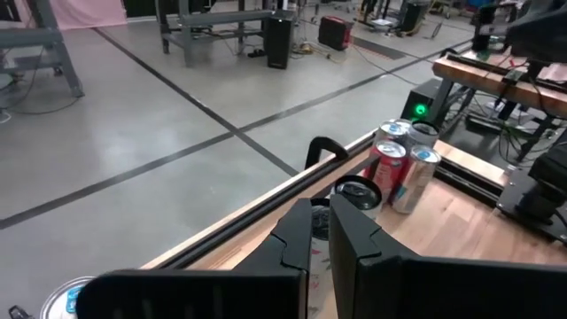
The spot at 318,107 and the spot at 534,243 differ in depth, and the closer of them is the spot at 534,243.
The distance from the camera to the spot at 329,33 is four hundred fifty-three centimetres.
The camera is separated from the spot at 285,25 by three hundred thirty-eight centimetres.
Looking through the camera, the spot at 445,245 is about fifty-three centimetres away.
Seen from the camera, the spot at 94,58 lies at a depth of three hundred nineteen centimetres.
